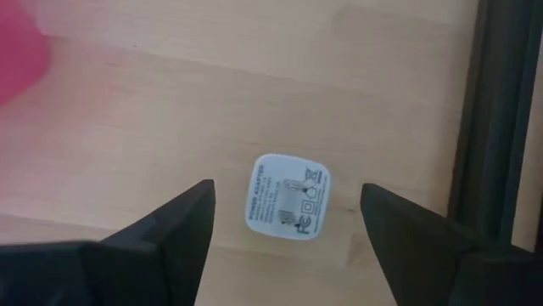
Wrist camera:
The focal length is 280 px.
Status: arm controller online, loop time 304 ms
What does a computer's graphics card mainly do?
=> It processes and renders the images shown on the display.
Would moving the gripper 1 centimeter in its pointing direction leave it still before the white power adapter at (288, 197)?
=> yes
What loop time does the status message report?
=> 304 ms
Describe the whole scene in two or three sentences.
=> A small white power adapter with rounded corners and printed markings sits on a pale wooden surface between two dark gripper fingers. Something bright pink shows at the upper left, and a dark, straight-edged object runs along the right side.
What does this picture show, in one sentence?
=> It shows a close view of a white adapter with printed text and symbols lying on a light wooden surface, with black gripper fingers on either side.
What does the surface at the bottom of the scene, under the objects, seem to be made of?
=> It seems to be made of light-coloured wood.
